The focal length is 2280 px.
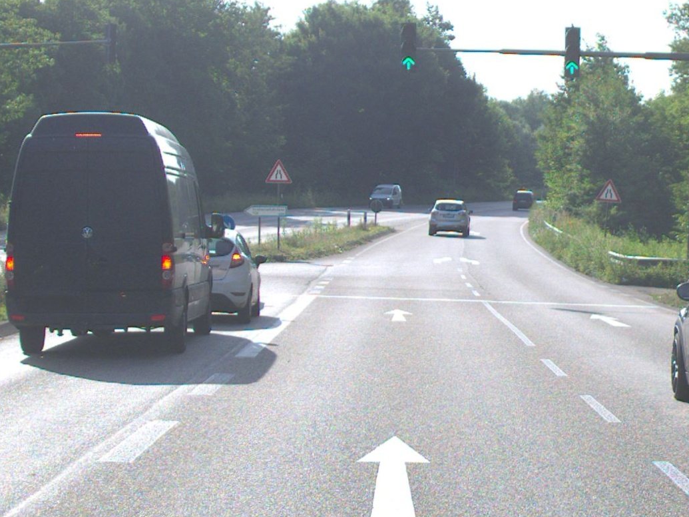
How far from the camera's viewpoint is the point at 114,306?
1030 inches

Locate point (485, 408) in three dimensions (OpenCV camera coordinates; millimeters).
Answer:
(1208, 1277, 19472)

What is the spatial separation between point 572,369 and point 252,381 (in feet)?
13.6

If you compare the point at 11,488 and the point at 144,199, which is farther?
the point at 144,199

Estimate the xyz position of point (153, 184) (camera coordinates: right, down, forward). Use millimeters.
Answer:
(-2188, -836, 26266)

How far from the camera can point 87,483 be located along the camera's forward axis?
533 inches

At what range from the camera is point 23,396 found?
20.5m

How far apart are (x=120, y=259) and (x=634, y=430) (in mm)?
10108

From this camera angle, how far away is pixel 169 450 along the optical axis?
51.3 feet

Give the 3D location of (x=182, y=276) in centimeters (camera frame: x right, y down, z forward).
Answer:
(-185, 20, 2619)

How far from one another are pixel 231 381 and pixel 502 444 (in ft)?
22.7

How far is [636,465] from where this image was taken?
15.0 m

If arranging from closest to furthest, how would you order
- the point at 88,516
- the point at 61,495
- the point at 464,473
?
the point at 88,516 < the point at 61,495 < the point at 464,473

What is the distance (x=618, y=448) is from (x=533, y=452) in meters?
0.73

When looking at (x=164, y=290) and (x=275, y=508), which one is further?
(x=164, y=290)

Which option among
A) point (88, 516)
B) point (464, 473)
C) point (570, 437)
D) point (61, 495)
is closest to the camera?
point (88, 516)

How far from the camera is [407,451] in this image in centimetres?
1568

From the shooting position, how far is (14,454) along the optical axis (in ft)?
50.7

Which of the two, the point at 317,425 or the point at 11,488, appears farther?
the point at 317,425

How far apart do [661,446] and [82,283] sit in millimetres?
11236

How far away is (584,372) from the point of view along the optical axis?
24.5 m

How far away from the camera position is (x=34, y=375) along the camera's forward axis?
23215mm

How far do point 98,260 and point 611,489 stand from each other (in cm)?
1343
